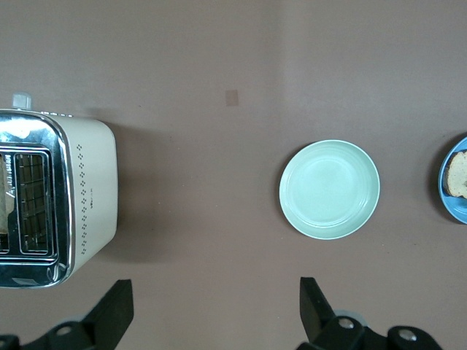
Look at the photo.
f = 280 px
the pale green plate seen at <330, 181>, width
Measure in inches.
7.8 inches

Between the toaster and the blue plate seen at <456, 204>, which is at greater depth?
the blue plate

What depth would a depth sensor at the camera report for the pale green plate seen at <330, 181>, in inches?
22.2 inches

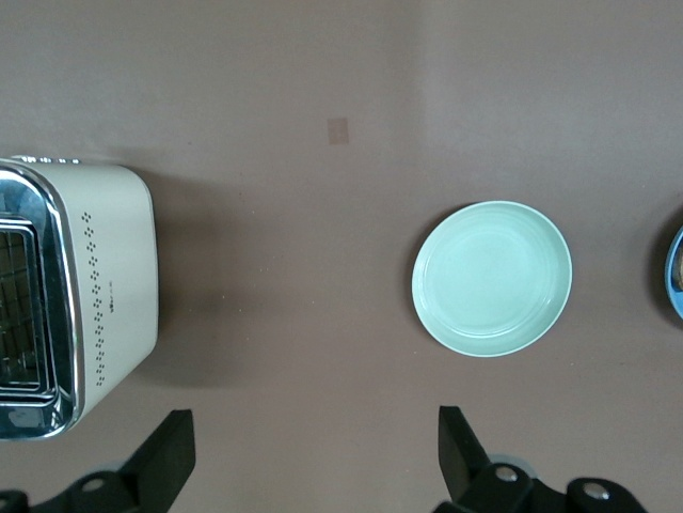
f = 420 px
the plate seen at <492, 273>, width
Measure in inches.
7.8 inches

Between the toaster and the plate seen at <492, 273>, which is at greater depth?
the plate

